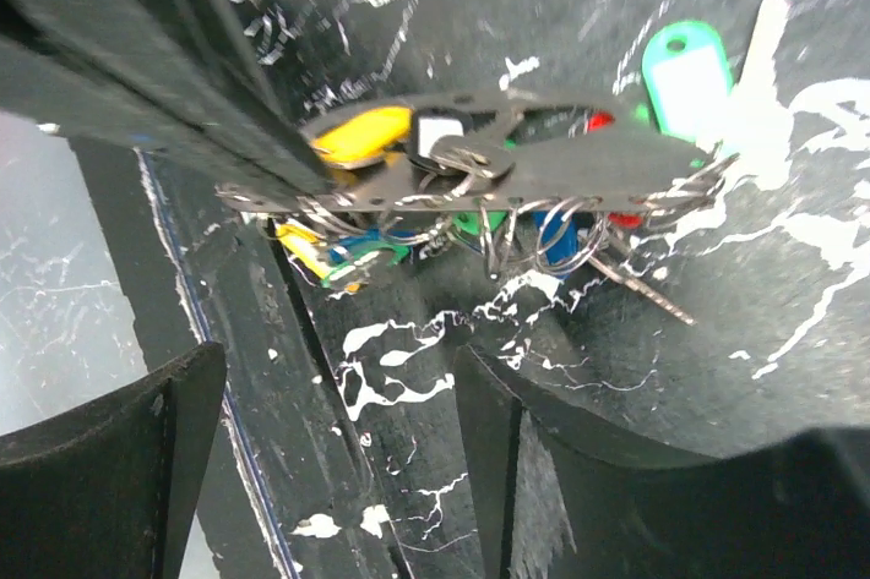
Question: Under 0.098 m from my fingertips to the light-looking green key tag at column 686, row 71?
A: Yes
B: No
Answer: B

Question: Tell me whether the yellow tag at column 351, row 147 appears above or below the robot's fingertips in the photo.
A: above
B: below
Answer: A

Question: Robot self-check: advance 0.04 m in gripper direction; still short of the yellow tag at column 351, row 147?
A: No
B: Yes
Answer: B

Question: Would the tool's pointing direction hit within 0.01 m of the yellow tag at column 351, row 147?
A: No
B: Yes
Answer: A

